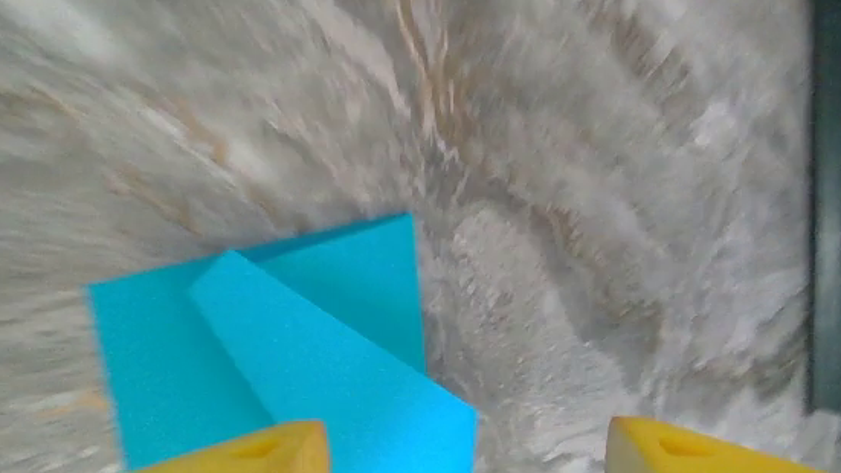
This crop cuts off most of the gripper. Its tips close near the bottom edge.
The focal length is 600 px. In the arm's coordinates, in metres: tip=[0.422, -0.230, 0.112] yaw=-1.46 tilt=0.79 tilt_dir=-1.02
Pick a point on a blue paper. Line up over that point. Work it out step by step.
Blue paper: at (182, 394)
Where the gripper would land: (245, 329)
Offset right in the image ≈ -0.013 m
Offset up in the image ≈ -0.018 m
Image right, in the arm's axes = (cos(yaw), sin(yaw)) = (cos(-1.46), sin(-1.46)) = (0.111, -0.994)
Image up, in the arm's axes = (-sin(yaw), cos(yaw)) = (0.994, 0.111)
Move = offset right × image right + offset up × image up = -0.013 × (0.111, -0.994) + (-0.018) × (0.994, 0.111) = (-0.019, 0.011) m
New position = tip + move = (0.422, -0.230) + (-0.019, 0.011) = (0.403, -0.219) m
Distance to move = √((-0.019)² + 0.011²) = 0.022 m
Already lined up (within 0.02 m)? 0.022 ≥ 0.02, so no
